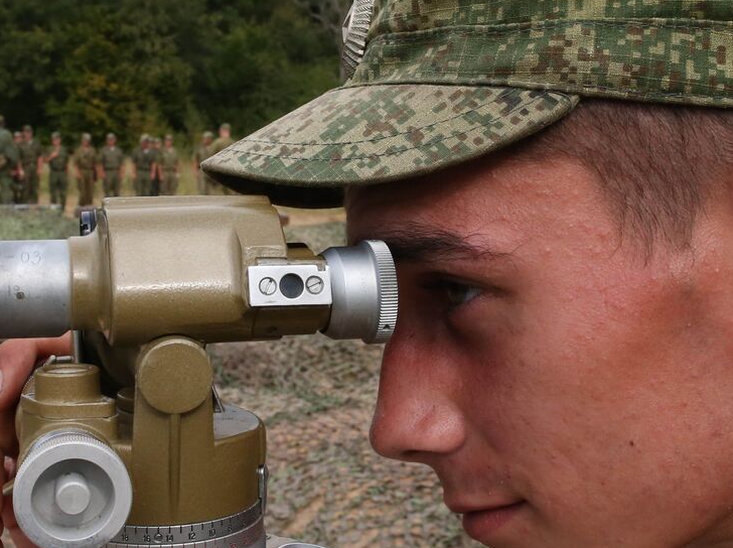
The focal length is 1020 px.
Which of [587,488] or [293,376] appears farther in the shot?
[293,376]

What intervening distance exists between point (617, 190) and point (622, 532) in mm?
468

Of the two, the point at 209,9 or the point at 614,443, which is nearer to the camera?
the point at 614,443

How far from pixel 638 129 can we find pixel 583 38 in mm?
137

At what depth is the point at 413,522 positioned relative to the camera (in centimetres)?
420

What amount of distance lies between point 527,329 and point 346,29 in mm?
765

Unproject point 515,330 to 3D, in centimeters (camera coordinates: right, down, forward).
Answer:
(19, 7, 134)

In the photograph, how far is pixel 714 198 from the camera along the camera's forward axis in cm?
135

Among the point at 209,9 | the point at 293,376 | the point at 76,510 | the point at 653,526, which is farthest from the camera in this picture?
the point at 209,9

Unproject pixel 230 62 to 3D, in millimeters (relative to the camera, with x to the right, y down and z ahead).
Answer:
(-5236, -8065, 39220)

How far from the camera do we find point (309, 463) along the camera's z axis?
505 centimetres

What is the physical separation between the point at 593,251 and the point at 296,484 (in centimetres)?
367

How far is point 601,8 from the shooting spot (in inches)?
53.2

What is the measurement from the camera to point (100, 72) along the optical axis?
35.0m

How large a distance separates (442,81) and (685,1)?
0.32 m

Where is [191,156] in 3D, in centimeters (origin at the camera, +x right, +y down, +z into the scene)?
(-563, -377, 3280)

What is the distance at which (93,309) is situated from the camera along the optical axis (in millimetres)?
1250

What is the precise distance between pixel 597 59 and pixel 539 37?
0.08 metres

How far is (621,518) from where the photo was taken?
140 centimetres

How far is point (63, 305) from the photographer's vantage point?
124 cm

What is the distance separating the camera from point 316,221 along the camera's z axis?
694 inches

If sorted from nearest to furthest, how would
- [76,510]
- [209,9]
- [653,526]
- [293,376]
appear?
1. [76,510]
2. [653,526]
3. [293,376]
4. [209,9]

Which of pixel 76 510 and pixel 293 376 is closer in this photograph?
pixel 76 510
